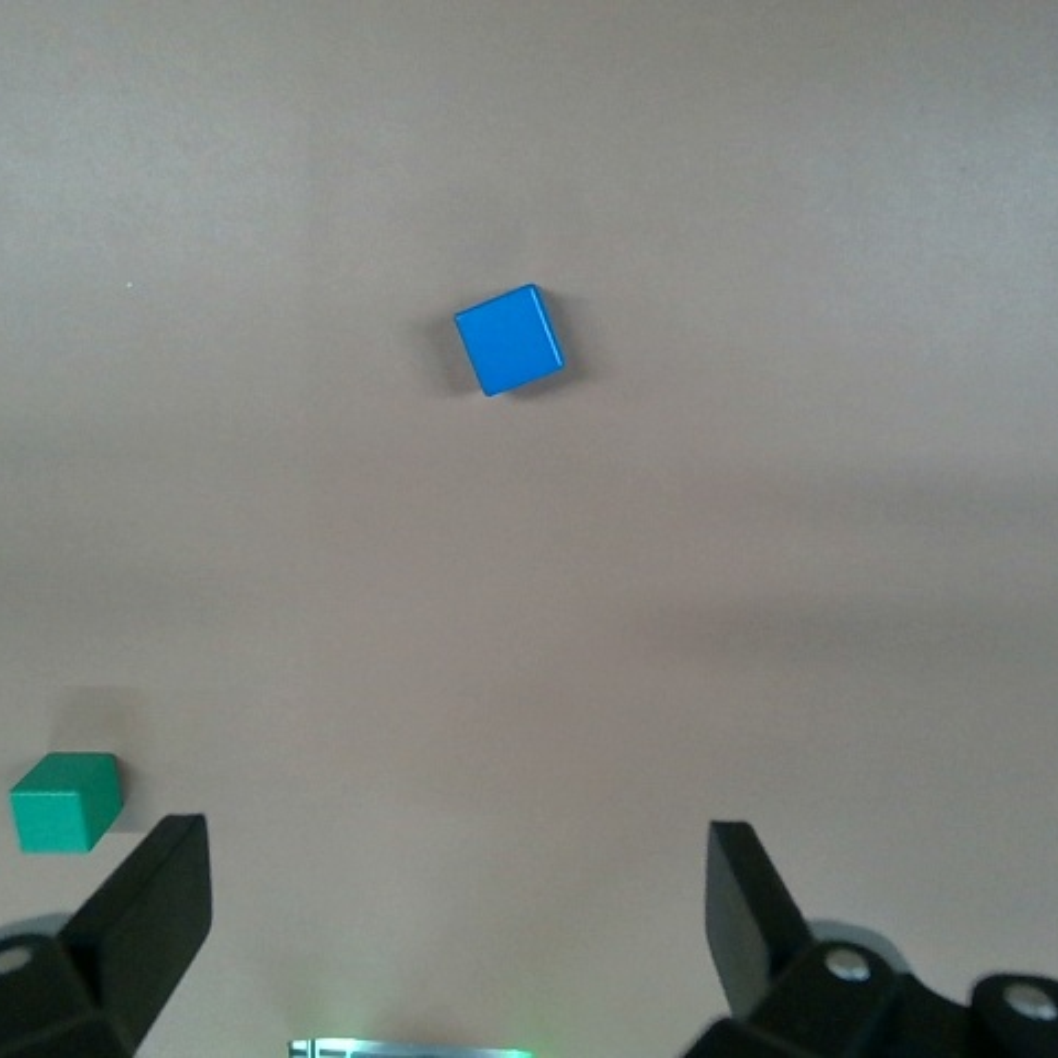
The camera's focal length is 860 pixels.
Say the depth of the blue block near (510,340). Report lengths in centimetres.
The camera is separated from the blue block near (510,340) by 48.0 cm.
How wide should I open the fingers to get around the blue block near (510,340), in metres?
Edge to edge, the blue block near (510,340) spans 0.047 m.
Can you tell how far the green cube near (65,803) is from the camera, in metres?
From the lens, the green cube near (65,803) is about 0.567 m away.
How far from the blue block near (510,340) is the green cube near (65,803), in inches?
The distance separating the green cube near (65,803) and the blue block near (510,340) is roughly 16.8 in.
